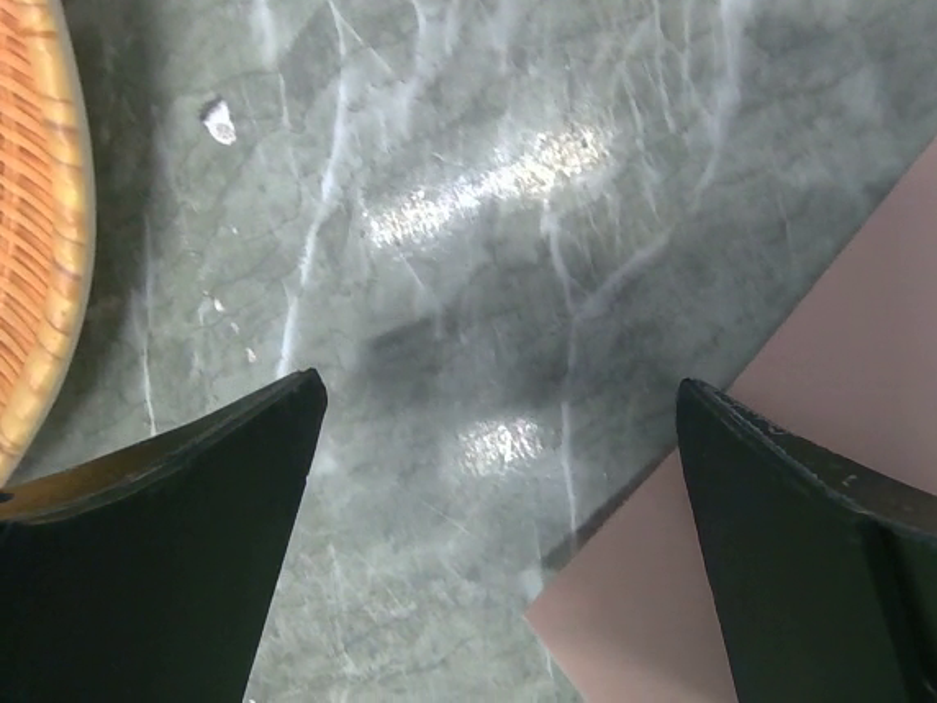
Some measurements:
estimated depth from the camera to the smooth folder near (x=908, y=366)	138mm
